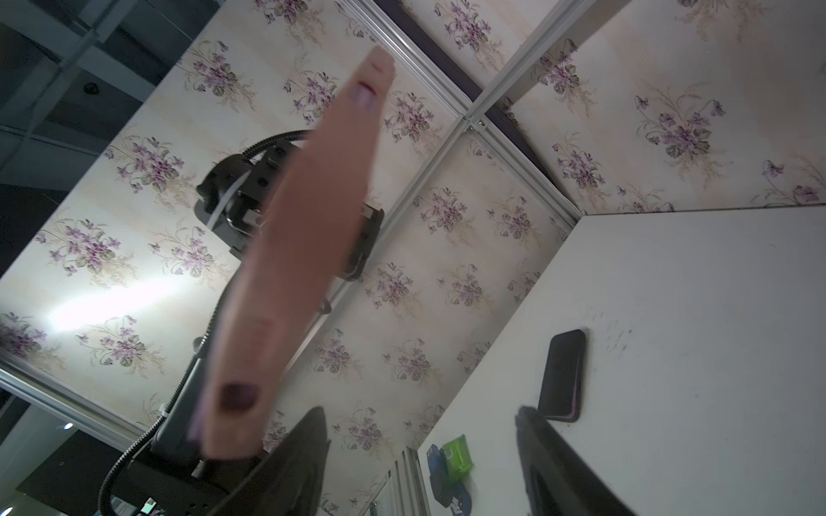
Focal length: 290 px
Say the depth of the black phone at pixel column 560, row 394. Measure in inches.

18.7in.

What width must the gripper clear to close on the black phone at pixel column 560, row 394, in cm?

Approximately 6.4cm.

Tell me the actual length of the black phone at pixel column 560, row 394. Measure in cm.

Roughly 14.8cm.

